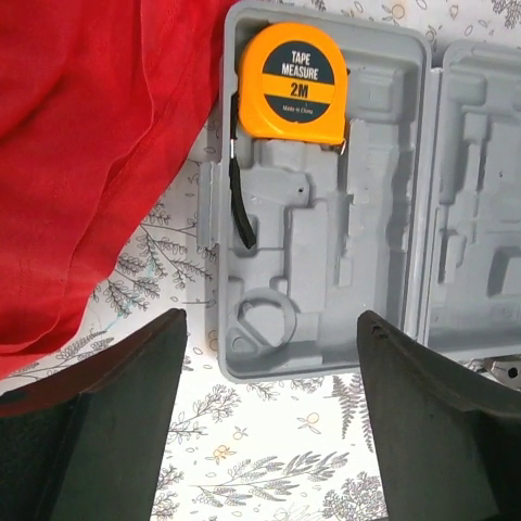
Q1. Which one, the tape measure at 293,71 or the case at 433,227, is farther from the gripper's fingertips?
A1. case

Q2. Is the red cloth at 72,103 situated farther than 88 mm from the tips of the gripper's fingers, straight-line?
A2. yes

